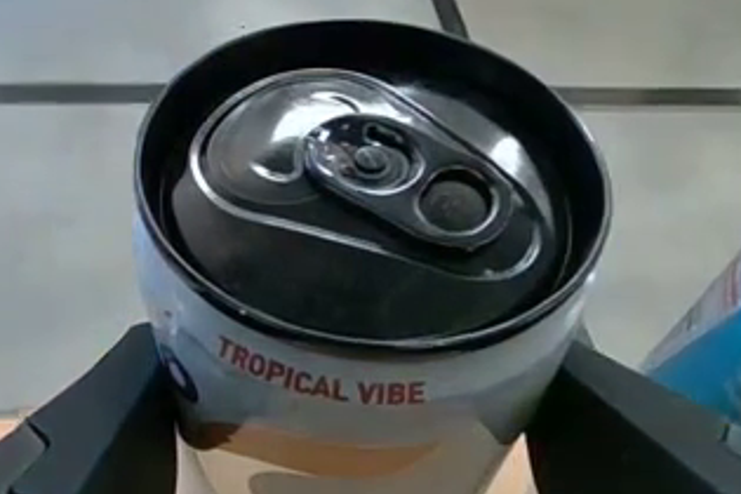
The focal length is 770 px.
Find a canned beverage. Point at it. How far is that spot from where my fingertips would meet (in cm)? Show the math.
Where the fingertips would meet: at (372, 356), depth ≈ 10.9 cm
Canned beverage: at (372, 205), depth ≈ 8.1 cm
Forward = object depth - fingertip depth = 8.1 - 10.9 = -2.8 cm
Right of the fingertips ≈ -0.3 cm
Down from the fingertips ≈ -2.1 cm
Straight-line distance = √(forward² + right² + down²) = √((-2.8)² + (-0.3)² + (-2.1)²) = 3.5 cm
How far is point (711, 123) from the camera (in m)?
2.046
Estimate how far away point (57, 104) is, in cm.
182.1
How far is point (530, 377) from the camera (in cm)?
8.3
